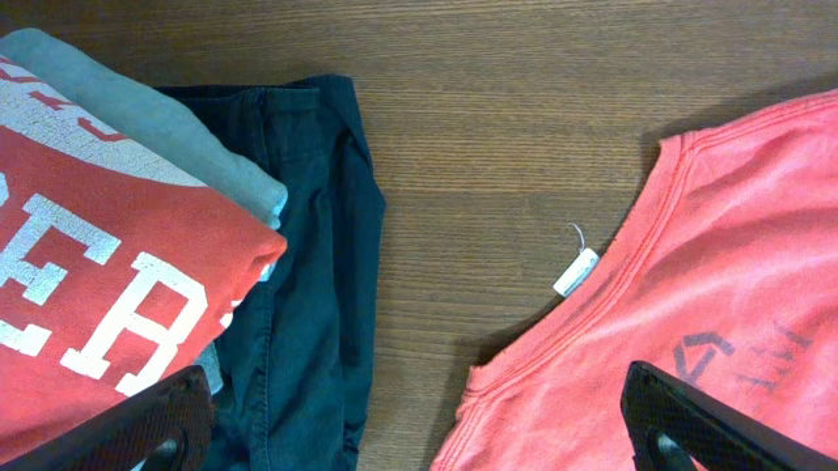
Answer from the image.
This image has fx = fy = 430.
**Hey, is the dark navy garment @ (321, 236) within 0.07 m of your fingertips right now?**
Nope.

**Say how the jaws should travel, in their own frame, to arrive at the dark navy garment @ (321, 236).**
Left by 0.056 m / down by 0.035 m / forward by 0.149 m.

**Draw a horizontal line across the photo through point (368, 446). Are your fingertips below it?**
Nope.

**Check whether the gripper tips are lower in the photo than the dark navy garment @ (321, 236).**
Yep.

